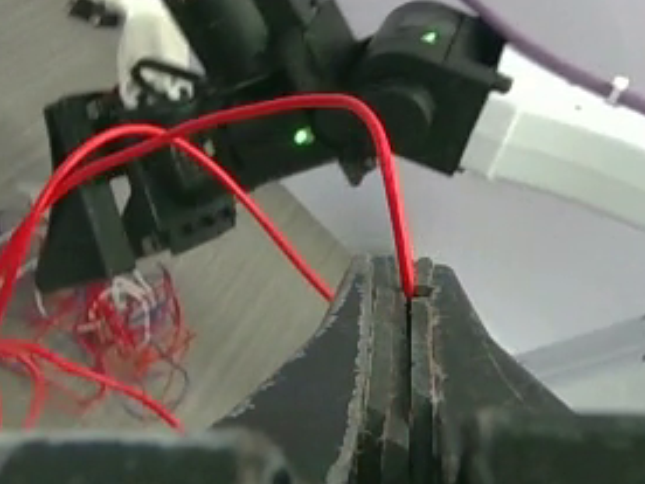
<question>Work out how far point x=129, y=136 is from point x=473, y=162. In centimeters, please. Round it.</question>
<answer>19 cm</answer>
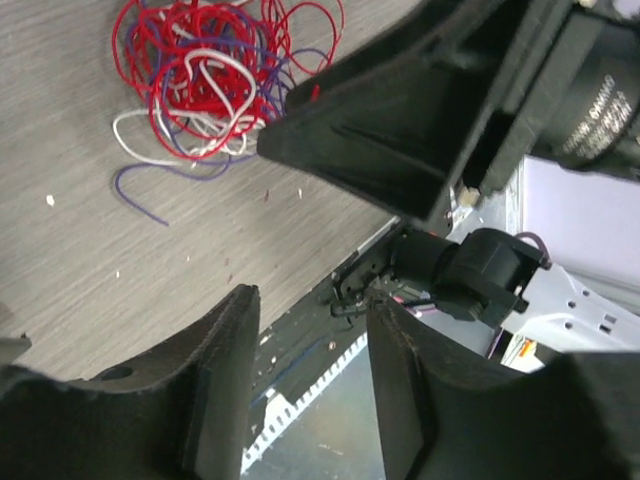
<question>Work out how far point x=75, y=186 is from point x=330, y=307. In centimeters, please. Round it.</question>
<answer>26 cm</answer>
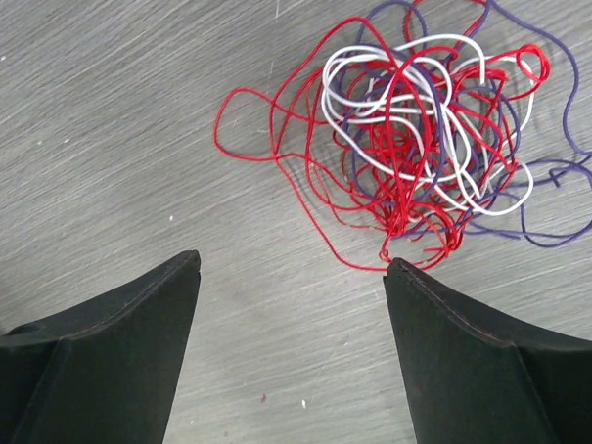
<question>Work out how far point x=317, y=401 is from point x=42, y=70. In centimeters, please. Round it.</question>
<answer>32 cm</answer>
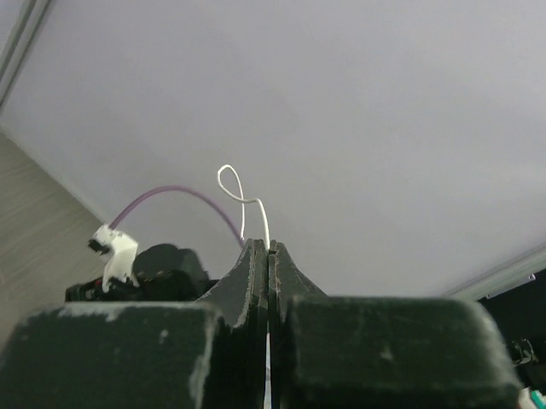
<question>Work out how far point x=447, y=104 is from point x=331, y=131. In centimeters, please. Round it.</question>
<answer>20 cm</answer>
